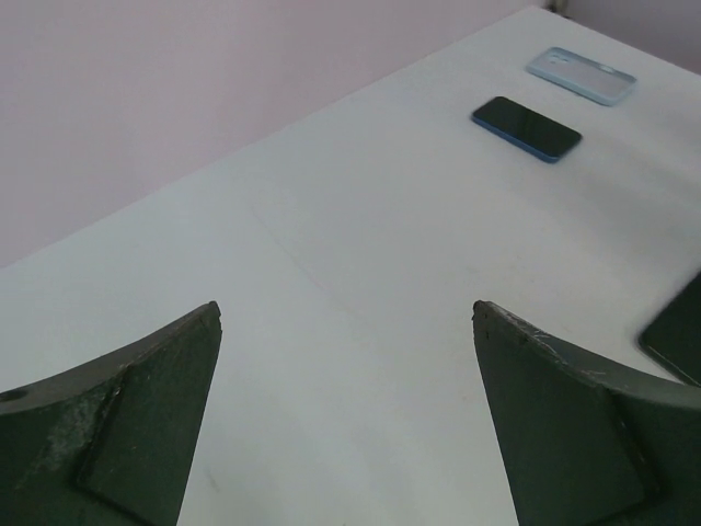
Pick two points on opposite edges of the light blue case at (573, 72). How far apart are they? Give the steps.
True span ≈ 15.7 cm
Edges: (537, 58), (627, 94)
Apparent span = sqrt((627 - 537)^2 + (94 - 58)^2) = 97 px
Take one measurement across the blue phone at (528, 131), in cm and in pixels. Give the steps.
True span ≈ 14.6 cm
Edges: (480, 108), (570, 151)
Apparent span = sqrt((570 - 480)^2 + (151 - 108)^2) = 100 px
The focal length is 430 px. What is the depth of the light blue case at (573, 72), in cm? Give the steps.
Depth = focal length * true span / apparent span = 430 * 15.7 / 97 = 69.6 cm
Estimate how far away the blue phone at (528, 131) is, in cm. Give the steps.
Depth = focal length * true span / apparent span = 430 * 14.6 / 100 = 62.8 cm
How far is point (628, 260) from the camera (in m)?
0.473
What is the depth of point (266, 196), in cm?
58.0
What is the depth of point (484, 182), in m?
0.562
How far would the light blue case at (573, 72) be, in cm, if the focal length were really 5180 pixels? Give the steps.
Depth = focal length * true span / apparent span = 5180 * 15.7 / 97 = 838.4 cm
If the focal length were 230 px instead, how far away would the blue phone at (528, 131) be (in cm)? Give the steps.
Depth = focal length * true span / apparent span = 230 * 14.6 / 100 = 33.6 cm
